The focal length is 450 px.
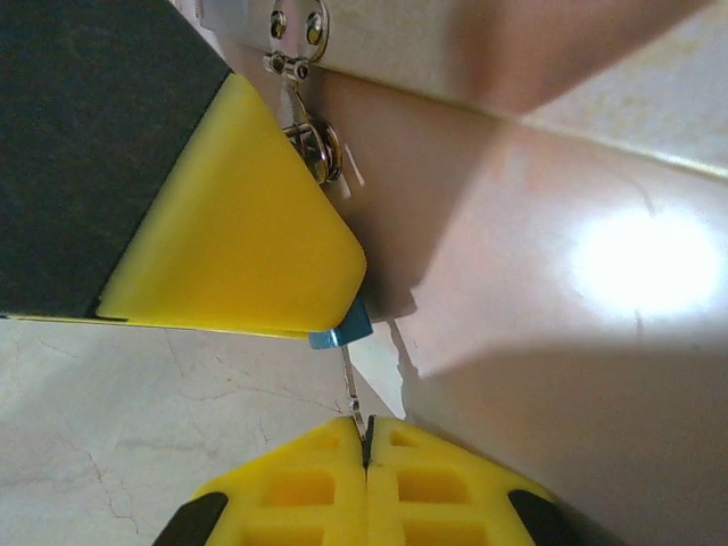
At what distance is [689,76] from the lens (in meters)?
0.038

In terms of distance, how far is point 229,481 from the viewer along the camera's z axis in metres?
0.067

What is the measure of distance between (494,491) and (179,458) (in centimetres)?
21.1

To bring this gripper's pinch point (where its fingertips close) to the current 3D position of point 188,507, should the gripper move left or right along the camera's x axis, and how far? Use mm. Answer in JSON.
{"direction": "left", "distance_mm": 25}

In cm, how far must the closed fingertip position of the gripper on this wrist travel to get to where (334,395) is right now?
12.5

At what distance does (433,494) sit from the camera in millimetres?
73

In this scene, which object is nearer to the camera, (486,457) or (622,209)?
(622,209)

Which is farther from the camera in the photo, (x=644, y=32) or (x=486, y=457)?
(x=486, y=457)

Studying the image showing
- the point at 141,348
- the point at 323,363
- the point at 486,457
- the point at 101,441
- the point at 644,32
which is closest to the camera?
the point at 644,32

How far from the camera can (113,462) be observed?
0.249 m

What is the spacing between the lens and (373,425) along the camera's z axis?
85 millimetres

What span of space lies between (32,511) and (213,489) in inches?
10.55

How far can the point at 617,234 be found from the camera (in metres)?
0.044

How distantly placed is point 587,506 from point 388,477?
27mm

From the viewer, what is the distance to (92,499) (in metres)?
0.237

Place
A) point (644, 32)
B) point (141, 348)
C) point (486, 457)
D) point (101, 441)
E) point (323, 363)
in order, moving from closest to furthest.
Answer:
point (644, 32)
point (486, 457)
point (323, 363)
point (101, 441)
point (141, 348)

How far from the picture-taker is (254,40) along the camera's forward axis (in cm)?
10.5

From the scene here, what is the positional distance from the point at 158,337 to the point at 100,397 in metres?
0.051

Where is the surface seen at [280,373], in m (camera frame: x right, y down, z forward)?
(-0.042, 0.053, 0.237)

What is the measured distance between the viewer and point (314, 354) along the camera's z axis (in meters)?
0.236

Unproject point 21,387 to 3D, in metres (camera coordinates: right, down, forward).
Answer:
(-0.257, 0.086, 0.337)

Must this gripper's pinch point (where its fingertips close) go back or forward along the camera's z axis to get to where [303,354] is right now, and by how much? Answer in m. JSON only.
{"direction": "forward", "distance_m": 0.147}

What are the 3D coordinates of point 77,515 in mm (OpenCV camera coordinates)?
(-149, 128, 235)

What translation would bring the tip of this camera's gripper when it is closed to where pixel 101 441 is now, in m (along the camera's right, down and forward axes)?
(-0.154, 0.064, 0.169)

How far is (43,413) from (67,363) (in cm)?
3.9

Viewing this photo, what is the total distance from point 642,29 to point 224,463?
22.9 cm

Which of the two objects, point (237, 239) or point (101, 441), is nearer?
point (237, 239)
